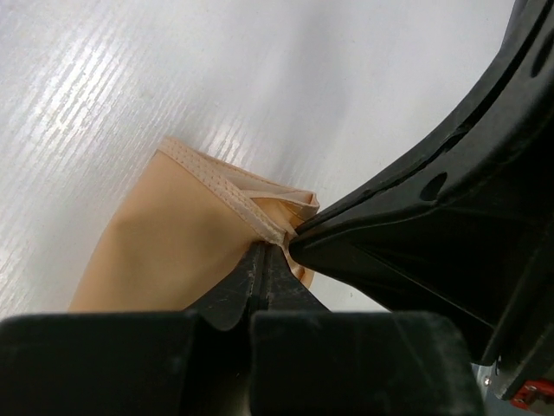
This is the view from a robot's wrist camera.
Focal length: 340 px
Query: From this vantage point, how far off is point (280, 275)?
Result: around 10.3 centimetres
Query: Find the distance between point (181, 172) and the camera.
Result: around 13.1 centimetres
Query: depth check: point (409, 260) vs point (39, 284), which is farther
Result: point (39, 284)
